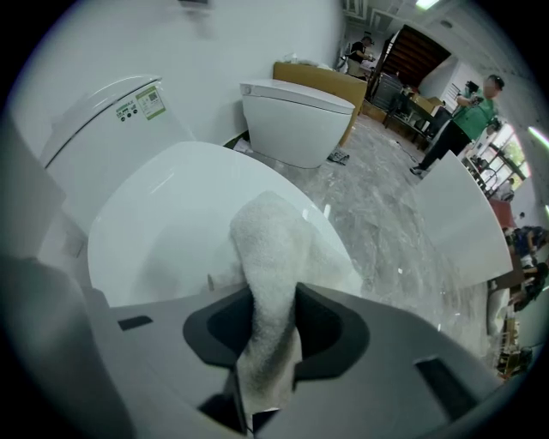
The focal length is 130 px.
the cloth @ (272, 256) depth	100 mm
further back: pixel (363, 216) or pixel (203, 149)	pixel (363, 216)
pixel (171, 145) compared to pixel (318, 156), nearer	pixel (171, 145)
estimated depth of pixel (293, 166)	904 mm
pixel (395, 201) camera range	850 mm
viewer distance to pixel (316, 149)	739 mm
